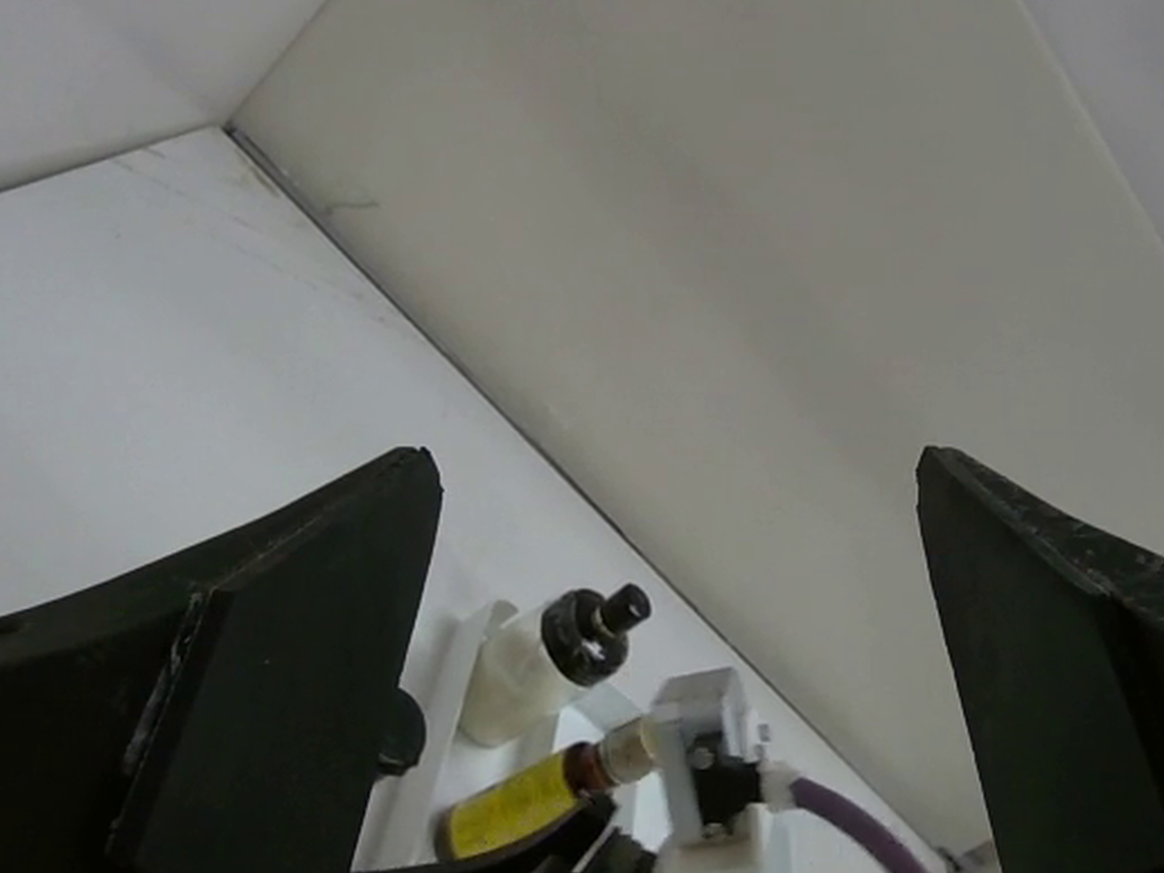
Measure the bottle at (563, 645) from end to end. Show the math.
Physical span ≈ 14.4 cm
Edge pixels: (461, 715), (644, 591)
Span in pixels = sqrt((644 - 461)^2 + (715 - 591)^2) = 221 px
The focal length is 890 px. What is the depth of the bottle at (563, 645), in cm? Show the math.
Depth = focal length * physical span / span in pixels = 890 * 14.4 / 221 = 58.0 cm
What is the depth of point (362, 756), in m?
0.12
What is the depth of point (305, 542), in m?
0.10
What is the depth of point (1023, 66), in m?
0.69
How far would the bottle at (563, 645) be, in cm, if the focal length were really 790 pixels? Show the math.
Depth = focal length * physical span / span in pixels = 790 * 14.4 / 221 = 51.5 cm
